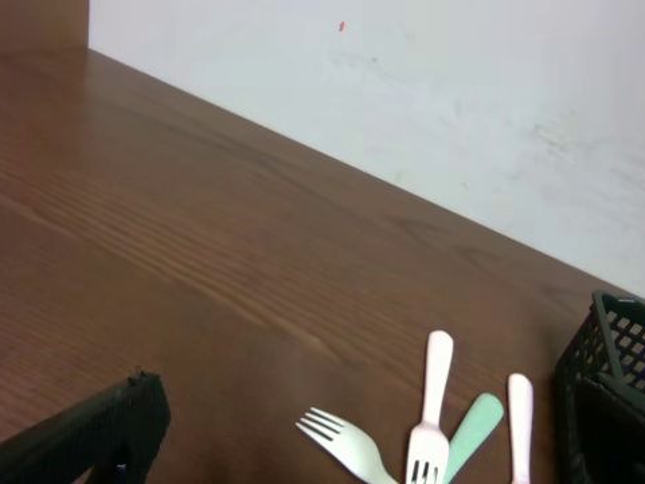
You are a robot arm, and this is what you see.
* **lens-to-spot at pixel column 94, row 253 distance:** 0.349m
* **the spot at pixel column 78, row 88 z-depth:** 0.565m
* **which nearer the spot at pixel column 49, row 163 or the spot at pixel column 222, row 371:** the spot at pixel column 222, row 371
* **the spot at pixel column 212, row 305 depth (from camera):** 0.341m
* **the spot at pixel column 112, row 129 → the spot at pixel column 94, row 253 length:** 0.218m
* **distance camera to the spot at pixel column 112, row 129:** 0.510m
